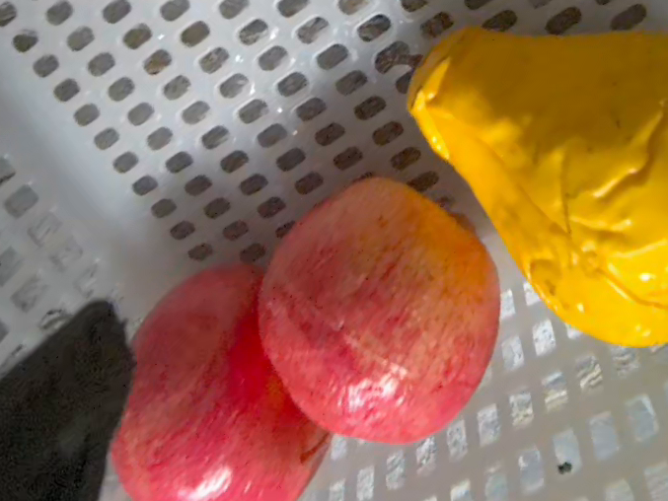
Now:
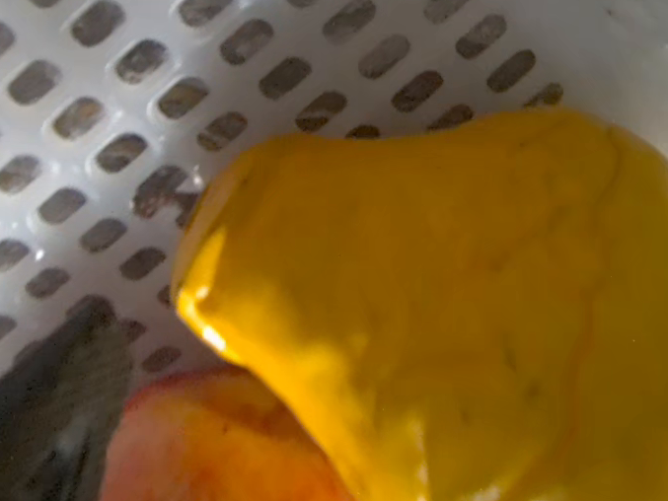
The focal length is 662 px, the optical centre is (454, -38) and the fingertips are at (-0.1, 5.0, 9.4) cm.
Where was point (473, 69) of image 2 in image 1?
[602, 12]
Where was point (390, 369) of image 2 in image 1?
[545, 131]
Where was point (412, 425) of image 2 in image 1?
[556, 156]
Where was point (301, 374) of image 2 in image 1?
[489, 137]
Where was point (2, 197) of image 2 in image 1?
[300, 43]
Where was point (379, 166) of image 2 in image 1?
[542, 43]
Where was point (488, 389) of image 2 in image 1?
[603, 140]
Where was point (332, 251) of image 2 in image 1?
[514, 79]
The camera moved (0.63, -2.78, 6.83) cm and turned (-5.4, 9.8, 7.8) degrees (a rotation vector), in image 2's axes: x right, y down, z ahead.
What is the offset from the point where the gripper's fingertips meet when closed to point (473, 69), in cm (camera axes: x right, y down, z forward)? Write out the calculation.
In image 1: (602, 12)
Lens distortion: small
Corrected for the turn = (602, 12) rotated by (5.4, -9.8, -7.8) degrees = (488, -63)
Shift in y = -63 - 69 = -132 px
Pixels from centre = -63 - (-38) = -25 px
Depth = (focal length * move down - pixels from centre * move ahead) / shift = (662 * (-2.78) - (-25) * 6.83) / (-132) = (-1840.36 - (-170.75)) / (-132) = -1669.61 / (-132) = 12.6 cm
Right of the camera ≈ 0.3 cm
Down from the camera ≈ 1.9 cm
Offset = (right, down, depth) - fingertips = (0.3, 1.9, 12.6) - (-0.1, 5.0, 9.4) = (0.4, -3.1, 3.2) cm
Would closing now pinch that exact spot? no
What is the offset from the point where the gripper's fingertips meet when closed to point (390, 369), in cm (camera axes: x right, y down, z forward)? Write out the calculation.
In image 1: (545, 131)
Lens distortion: small
Corrected for the turn = (545, 131) rotated by (5.4, -9.8, -7.8) degrees = (448, 59)
Shift in y = 59 - 369 = -310 px
Pixels from centre = 59 - (-38) = 97 px
Depth = (focal length * move down - pixels from centre * move ahead) / shift = (662 * (-2.78) - 97 * 6.83) / (-310) = (-1840.36 - 662.51) / (-310) = -2502.87 / (-310) = 8.1 cm
Right of the camera ≈ -0.8 cm
Down from the camera ≈ 4.7 cm
Offset = (right, down, depth) - fingertips = (-0.8, 4.7, 8.1) - (-0.1, 5.0, 9.4) = (-0.7, -0.3, -1.3) cm
Would closing now pinch that exact spot? yes
